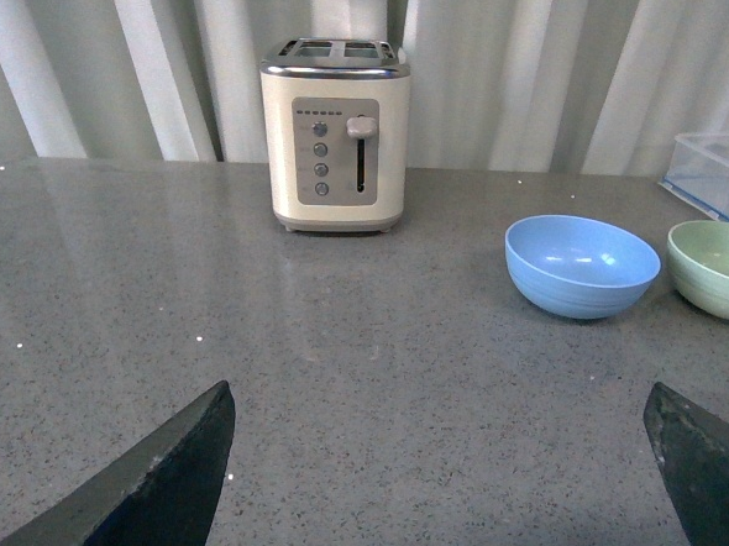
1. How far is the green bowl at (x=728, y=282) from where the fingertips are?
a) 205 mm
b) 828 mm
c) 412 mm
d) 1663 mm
c
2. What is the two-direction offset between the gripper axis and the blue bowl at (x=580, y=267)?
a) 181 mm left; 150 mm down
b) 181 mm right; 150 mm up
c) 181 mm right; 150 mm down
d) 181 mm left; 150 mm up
c
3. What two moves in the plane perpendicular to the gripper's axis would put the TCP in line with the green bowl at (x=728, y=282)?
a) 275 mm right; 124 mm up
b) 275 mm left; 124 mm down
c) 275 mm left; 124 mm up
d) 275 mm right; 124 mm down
d
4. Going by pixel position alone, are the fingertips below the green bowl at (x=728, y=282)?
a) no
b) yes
b
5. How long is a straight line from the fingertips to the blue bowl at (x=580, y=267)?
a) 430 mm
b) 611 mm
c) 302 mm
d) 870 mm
a
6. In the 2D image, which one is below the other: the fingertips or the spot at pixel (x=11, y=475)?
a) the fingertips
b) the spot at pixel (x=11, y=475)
b
